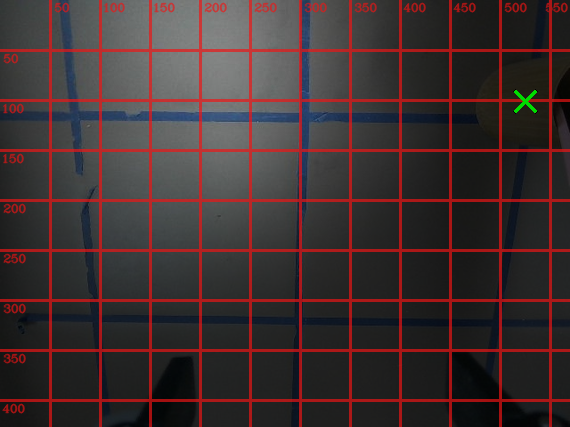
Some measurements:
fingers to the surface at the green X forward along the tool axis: 20.1cm
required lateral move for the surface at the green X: Right
